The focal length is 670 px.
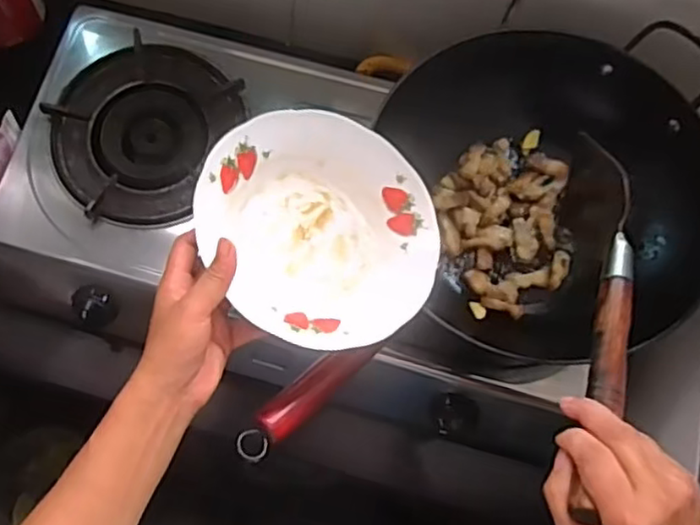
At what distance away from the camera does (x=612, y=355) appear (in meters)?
0.509

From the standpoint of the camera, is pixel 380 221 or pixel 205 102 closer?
pixel 380 221

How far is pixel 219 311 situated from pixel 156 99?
400 mm

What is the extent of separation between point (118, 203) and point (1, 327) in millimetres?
637

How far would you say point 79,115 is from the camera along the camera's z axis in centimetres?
78.0

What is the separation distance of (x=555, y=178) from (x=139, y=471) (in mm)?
541

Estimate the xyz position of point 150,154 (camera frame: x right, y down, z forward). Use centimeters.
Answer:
(-24.4, -13.1, 79.0)

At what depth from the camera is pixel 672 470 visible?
439mm

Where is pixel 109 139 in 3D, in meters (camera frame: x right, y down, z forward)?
(-0.294, -0.149, 0.786)

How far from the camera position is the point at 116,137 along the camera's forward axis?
789 millimetres

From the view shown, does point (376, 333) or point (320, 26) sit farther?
point (320, 26)

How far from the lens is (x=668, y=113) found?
2.482ft

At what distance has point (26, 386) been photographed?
126.3cm

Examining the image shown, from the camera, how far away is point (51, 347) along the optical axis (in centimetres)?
126.8

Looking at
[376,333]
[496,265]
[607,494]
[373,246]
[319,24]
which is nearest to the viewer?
[607,494]

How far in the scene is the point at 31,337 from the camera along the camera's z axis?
4.085 ft

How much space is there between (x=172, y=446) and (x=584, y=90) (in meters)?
0.575

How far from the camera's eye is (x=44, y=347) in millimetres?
1261

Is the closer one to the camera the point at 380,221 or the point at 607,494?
the point at 607,494

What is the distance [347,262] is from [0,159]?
0.456 m

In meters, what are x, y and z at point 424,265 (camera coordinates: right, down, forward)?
(0.057, 0.004, 0.552)

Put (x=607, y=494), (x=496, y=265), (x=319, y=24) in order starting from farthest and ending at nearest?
(x=319, y=24) → (x=496, y=265) → (x=607, y=494)

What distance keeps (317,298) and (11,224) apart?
43.1 cm
